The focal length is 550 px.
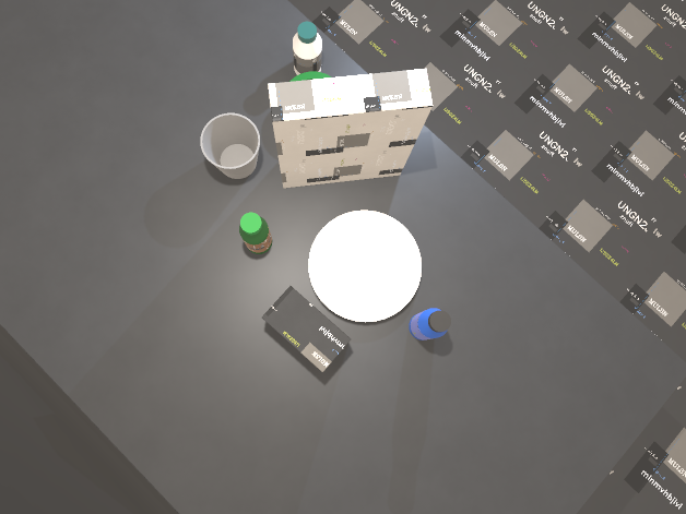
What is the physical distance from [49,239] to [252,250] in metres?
0.330

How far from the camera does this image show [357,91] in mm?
673

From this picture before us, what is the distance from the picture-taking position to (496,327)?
0.890 metres

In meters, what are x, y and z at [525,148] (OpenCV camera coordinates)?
(0.553, -0.327, 1.654)

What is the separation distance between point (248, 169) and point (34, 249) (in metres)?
0.366

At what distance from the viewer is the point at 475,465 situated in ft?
2.781

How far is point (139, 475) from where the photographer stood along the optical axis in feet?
2.974

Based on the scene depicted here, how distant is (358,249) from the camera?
897 millimetres

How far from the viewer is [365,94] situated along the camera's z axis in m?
0.673

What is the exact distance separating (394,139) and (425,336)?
29.0cm

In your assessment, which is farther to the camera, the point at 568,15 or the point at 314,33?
the point at 568,15

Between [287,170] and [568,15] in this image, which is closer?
[287,170]

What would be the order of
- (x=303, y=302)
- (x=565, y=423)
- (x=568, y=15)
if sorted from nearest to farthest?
(x=303, y=302) → (x=565, y=423) → (x=568, y=15)

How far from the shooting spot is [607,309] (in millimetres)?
906

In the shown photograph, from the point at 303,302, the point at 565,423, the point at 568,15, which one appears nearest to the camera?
the point at 303,302

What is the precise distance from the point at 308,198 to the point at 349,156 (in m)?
0.133

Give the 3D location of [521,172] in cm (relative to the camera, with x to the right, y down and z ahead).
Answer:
(53.5, -25.2, 163.9)

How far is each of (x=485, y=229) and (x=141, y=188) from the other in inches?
22.71

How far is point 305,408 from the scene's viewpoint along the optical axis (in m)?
0.849

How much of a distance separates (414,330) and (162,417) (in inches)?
16.12

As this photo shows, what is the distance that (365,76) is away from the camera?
67.7 cm

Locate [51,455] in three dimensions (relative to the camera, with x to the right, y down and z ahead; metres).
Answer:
(-0.393, 0.268, 0.734)
